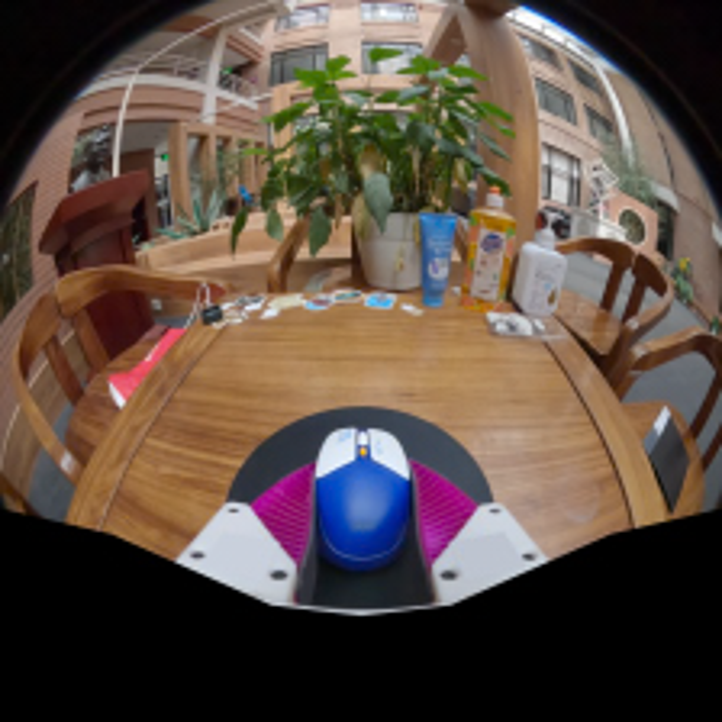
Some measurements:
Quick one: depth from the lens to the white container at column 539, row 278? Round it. Roughly 0.40 m.
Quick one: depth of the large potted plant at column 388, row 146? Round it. Roughly 0.72 m.
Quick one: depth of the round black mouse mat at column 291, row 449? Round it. Roughly 0.24 m.
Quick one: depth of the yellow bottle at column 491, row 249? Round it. Roughly 0.39 m.
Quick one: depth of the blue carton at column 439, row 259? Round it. Roughly 0.42 m.
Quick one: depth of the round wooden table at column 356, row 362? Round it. Roughly 0.35 m.
